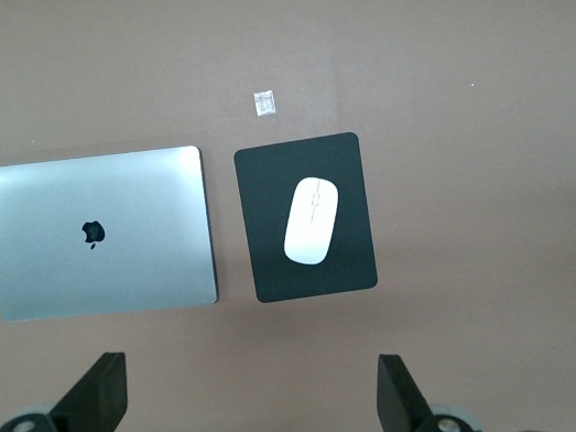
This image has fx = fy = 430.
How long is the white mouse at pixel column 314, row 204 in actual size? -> 0.116 m
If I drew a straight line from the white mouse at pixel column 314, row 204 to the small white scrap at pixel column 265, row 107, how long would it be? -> 0.142 m
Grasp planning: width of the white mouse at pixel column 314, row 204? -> 0.060 m
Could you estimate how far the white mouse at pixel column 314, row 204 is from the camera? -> 0.564 m
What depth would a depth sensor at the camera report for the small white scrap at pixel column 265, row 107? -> 0.556 m
